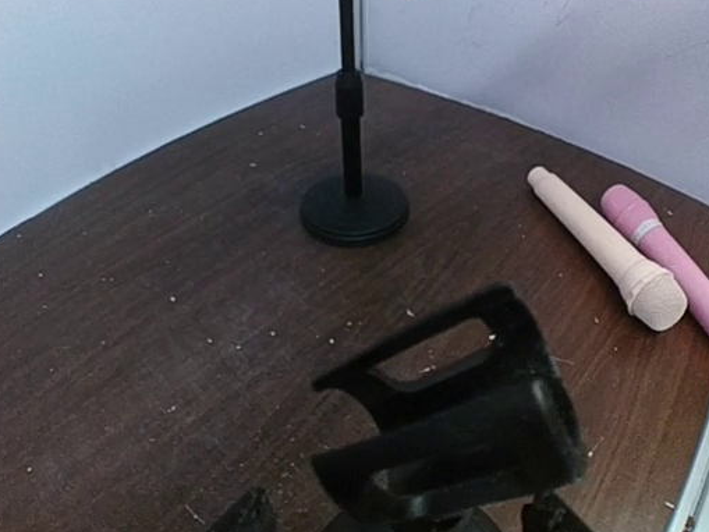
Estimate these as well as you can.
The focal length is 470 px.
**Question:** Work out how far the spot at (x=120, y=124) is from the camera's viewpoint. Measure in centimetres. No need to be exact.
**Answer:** About 58 centimetres from the camera.

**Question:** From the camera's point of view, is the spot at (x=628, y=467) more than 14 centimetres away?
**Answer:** Yes

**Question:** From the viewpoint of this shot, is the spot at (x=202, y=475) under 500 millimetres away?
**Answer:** Yes

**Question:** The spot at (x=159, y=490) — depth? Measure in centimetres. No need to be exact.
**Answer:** Roughly 27 centimetres.

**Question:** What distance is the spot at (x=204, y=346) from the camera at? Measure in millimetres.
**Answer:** Roughly 356 millimetres.

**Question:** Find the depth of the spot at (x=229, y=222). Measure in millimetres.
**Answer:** Approximately 473 millimetres.

